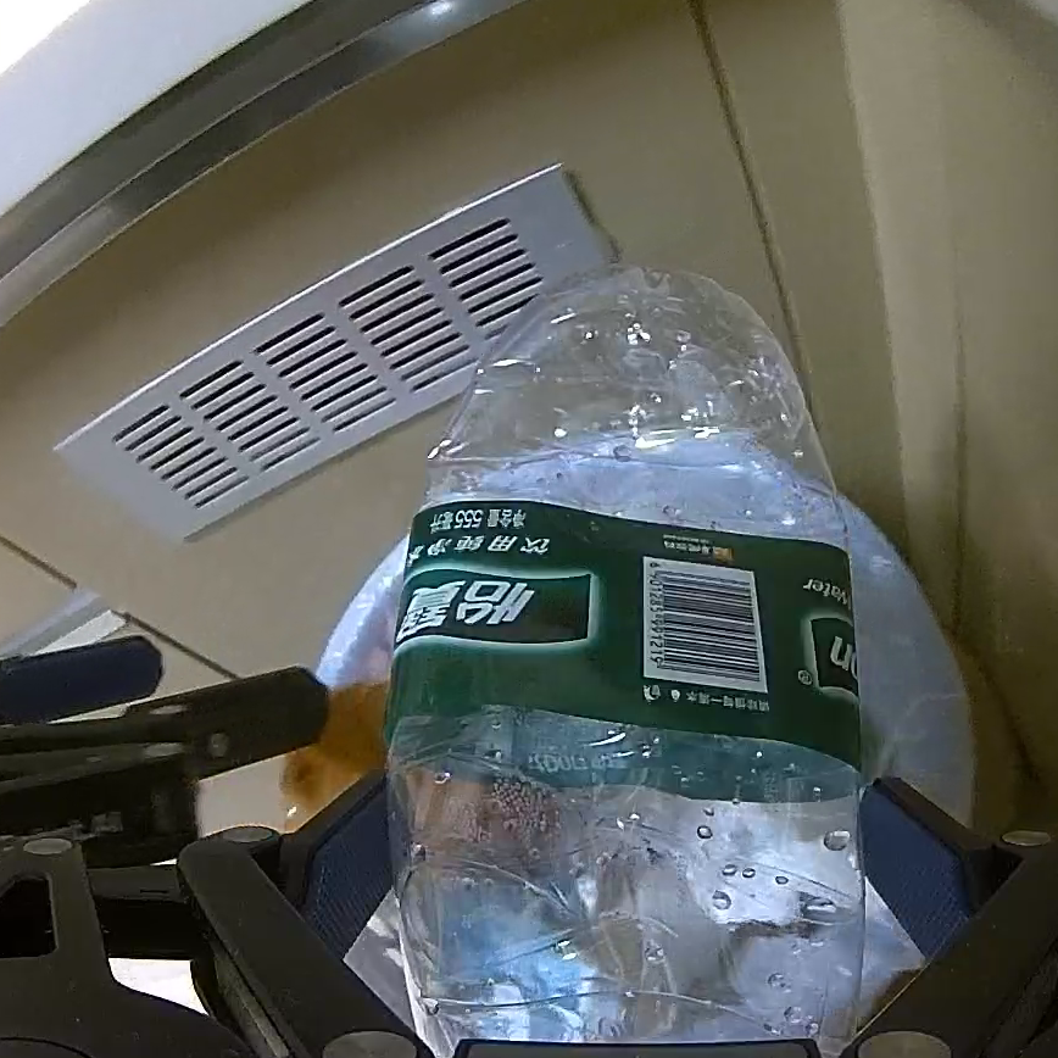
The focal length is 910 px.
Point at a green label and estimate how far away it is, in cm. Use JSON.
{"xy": [525, 606], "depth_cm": 14.6}
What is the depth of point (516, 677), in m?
0.139
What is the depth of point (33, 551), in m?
0.360
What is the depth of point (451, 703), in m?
0.136
